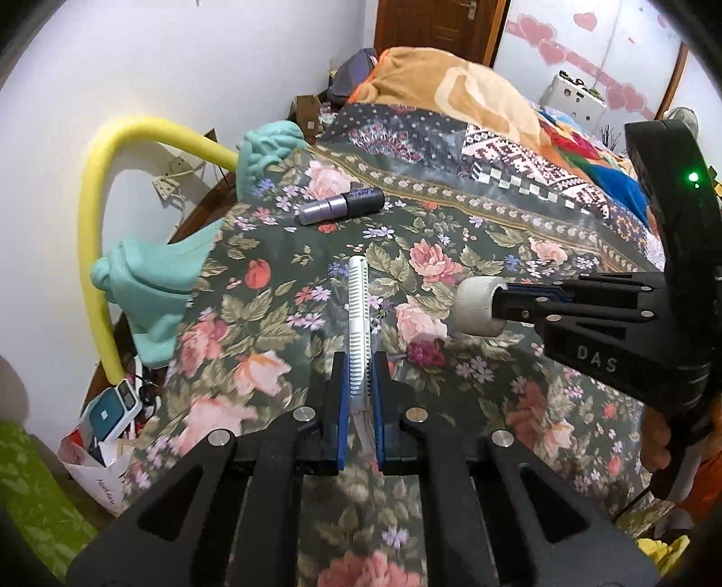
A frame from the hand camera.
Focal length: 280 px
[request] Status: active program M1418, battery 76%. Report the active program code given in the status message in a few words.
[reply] Program M1418
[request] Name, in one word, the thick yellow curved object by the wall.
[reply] Tube
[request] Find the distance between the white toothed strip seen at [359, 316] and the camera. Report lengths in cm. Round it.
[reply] 13
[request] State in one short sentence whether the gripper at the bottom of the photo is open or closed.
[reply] The gripper is nearly closed, with its jaws on either side of a thin white object.
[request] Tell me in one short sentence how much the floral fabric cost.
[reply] I can't tell the fabric's price from the photo.
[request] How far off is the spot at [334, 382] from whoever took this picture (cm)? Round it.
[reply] 10
